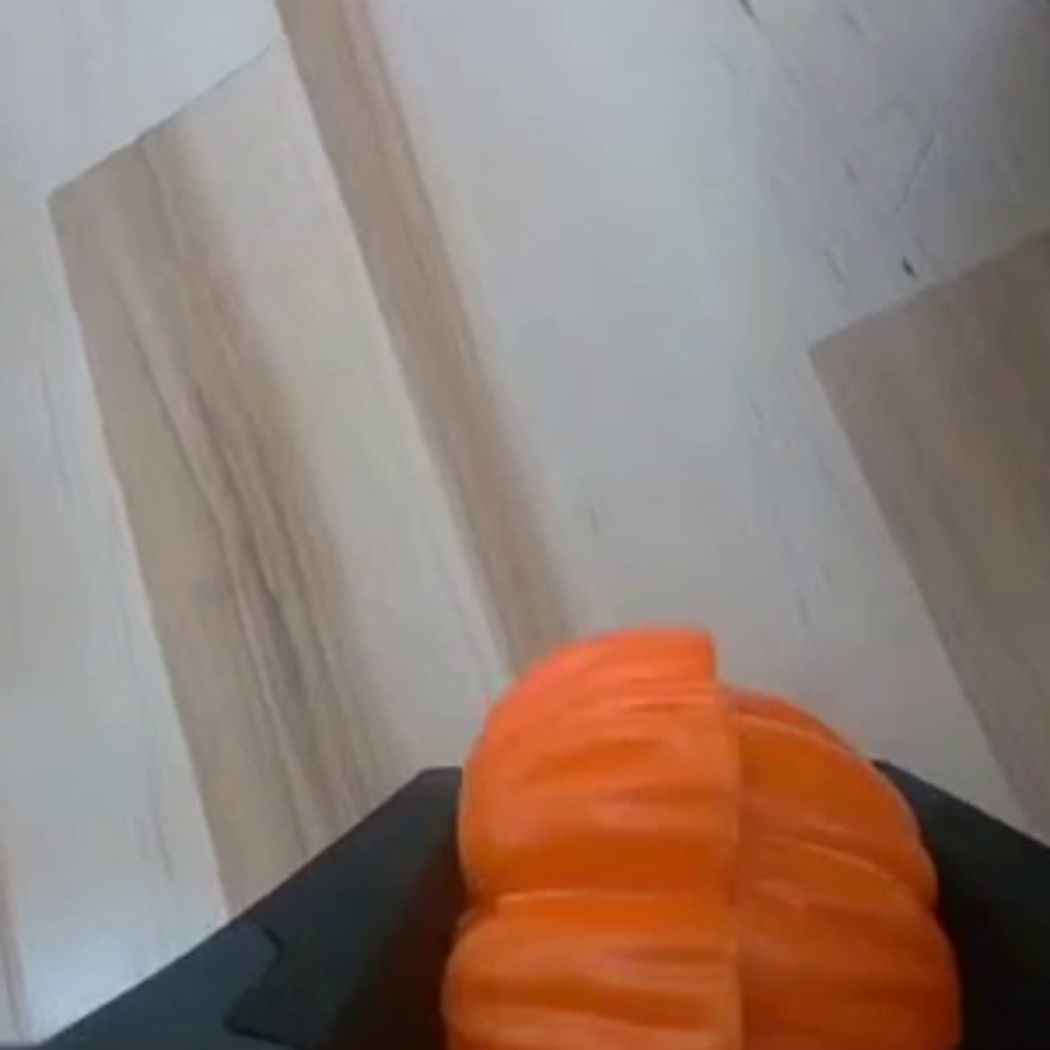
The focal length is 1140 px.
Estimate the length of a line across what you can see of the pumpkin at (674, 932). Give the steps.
Actual size ~ 3.2 cm
Edge pixels: (456, 932), (939, 932)
Size in the image = 939 - 456 = 483 px
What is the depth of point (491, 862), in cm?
7.8
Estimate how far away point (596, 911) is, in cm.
7.2
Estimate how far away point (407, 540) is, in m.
0.138
